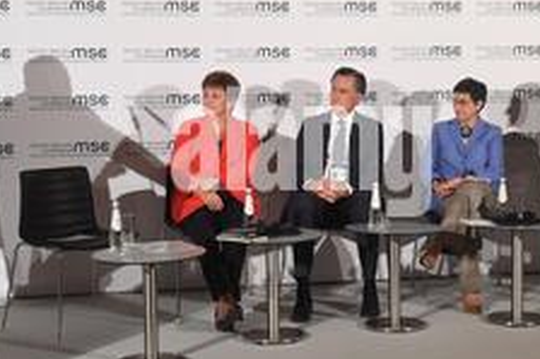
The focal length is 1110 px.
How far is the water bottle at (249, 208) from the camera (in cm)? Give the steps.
Edges: (249, 186), (250, 226)
Real size ≈ 17.5 cm
Size in pixels = √((250 - 249)² + (226 - 186)²) = 40 px
Depth = focal length · real size / size in pixels = 1110 · 17.5 / 40 = 485.6 cm
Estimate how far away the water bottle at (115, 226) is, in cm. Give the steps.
Edges: (116, 197), (115, 248)
Real size ≈ 21.0 cm
Size in pixels = √((116 - 115)² + (248 - 197)²) = 51 px
Depth = focal length · real size / size in pixels = 1110 · 21.0 / 51 = 457.1 cm
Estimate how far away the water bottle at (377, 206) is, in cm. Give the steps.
Edges: (377, 182), (377, 225)
Real size ≈ 20.1 cm
Size in pixels = 225 - 182 = 43 px
Depth = focal length · real size / size in pixels = 1110 · 20.1 / 43 = 518.9 cm
